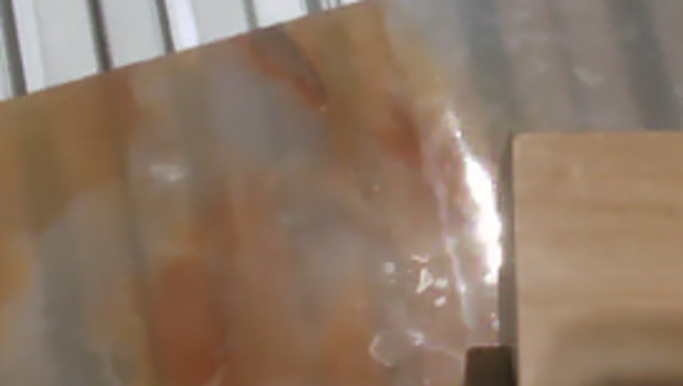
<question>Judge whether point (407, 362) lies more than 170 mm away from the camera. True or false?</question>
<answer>true</answer>
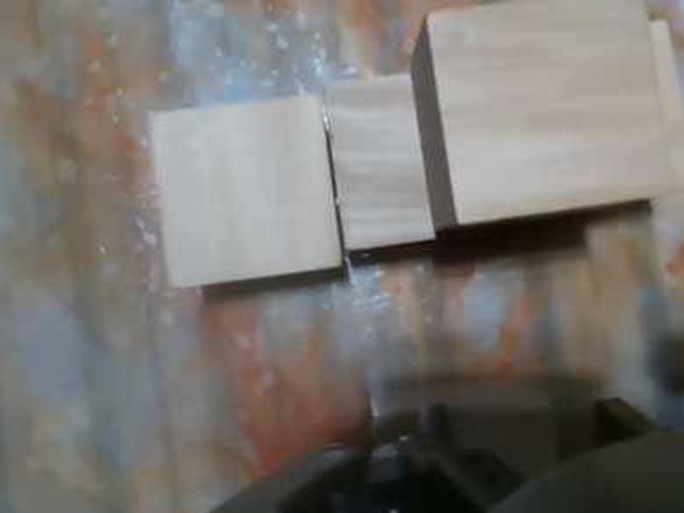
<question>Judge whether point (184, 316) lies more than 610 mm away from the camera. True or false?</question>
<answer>false</answer>
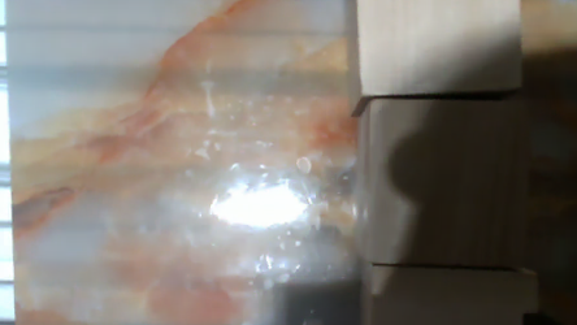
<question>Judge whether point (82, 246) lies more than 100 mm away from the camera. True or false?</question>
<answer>true</answer>
